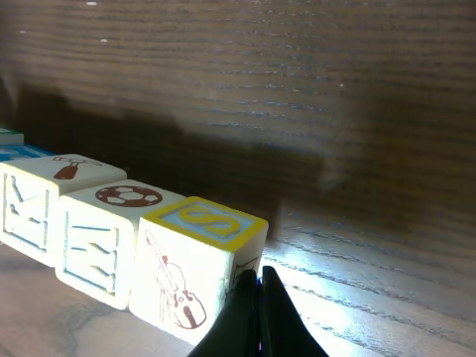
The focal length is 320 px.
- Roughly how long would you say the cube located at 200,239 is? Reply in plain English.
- I'd guess 0.039 metres.
